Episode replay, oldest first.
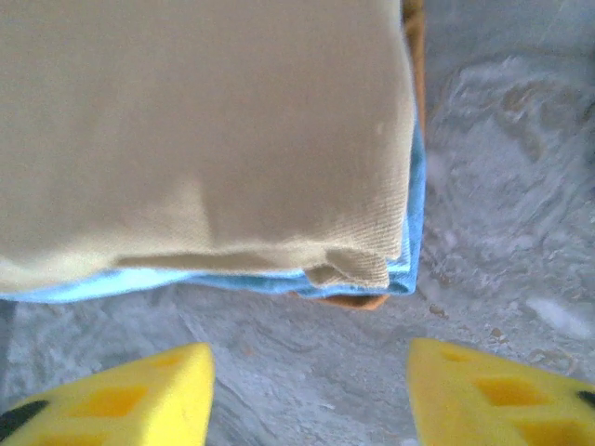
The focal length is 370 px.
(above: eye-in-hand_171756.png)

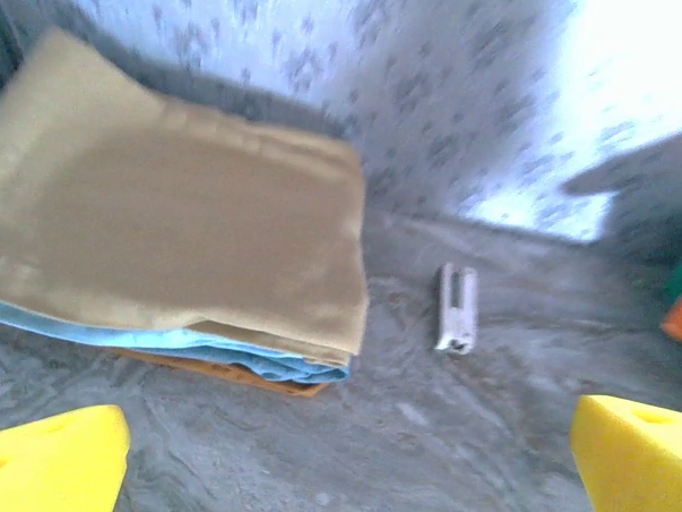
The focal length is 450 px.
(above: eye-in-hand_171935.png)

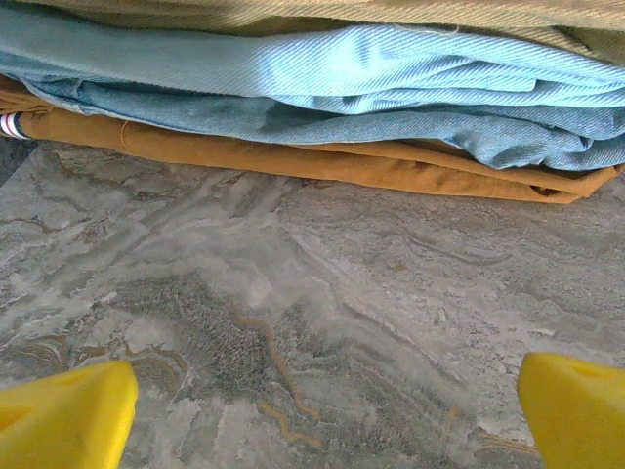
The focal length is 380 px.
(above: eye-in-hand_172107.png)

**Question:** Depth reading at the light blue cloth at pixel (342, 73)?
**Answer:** ~15.5 cm

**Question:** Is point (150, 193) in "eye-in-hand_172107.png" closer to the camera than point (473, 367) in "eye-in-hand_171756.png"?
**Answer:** no

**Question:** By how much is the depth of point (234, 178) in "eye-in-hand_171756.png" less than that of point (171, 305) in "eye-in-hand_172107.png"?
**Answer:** 3.3 cm

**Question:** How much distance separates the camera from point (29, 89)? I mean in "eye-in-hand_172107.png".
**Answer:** ~22.3 cm

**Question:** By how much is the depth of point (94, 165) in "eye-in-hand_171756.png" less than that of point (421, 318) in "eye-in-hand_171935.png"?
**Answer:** 33.2 cm

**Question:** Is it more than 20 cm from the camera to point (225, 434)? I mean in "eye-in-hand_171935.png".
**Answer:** yes

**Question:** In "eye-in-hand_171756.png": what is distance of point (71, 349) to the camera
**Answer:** ~31.0 cm

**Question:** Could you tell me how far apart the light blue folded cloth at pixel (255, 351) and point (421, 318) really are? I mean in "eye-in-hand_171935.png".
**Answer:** ~21.2 cm

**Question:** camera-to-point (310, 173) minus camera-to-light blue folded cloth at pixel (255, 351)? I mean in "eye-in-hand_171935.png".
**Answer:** ~9.1 cm

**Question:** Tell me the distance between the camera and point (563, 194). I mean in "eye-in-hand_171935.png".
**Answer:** ~55.4 cm

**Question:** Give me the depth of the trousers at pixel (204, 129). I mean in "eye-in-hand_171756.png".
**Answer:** ~15.2 cm

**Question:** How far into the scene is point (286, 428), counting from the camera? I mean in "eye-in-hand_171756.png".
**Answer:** ~24.1 cm

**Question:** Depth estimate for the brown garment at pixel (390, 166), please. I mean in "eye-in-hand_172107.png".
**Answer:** ~20.2 cm

